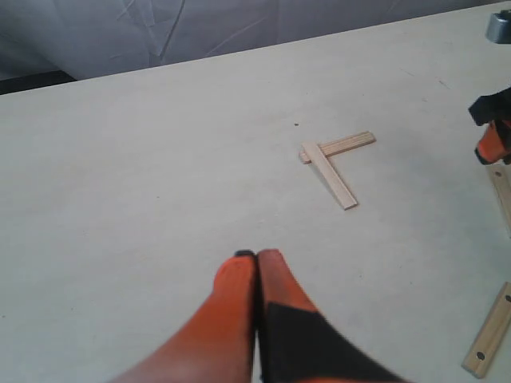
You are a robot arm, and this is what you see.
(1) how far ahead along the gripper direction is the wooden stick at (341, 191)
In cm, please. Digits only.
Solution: 35.6
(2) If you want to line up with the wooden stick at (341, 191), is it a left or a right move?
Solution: right
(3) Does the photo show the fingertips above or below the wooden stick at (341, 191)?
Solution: below
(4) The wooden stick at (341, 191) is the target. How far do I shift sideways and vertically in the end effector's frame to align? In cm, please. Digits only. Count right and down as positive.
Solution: (10.8, 12.4)
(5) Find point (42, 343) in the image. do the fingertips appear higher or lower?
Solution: higher
